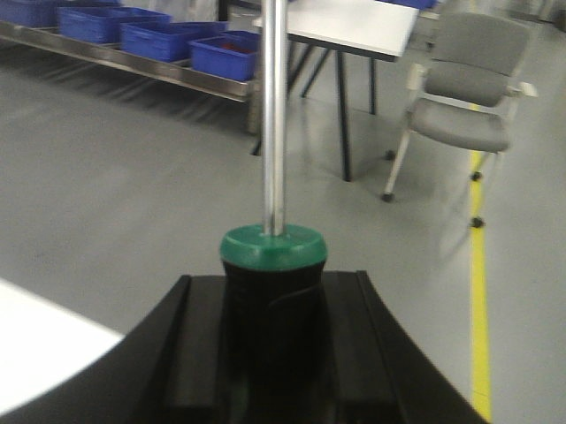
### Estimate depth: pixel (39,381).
0.51 meters

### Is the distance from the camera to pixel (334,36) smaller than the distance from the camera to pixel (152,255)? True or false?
false

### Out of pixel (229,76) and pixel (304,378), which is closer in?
pixel (304,378)

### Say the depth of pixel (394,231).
2.09 meters

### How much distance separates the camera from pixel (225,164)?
2.40 meters

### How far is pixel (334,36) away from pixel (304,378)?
2.12 meters

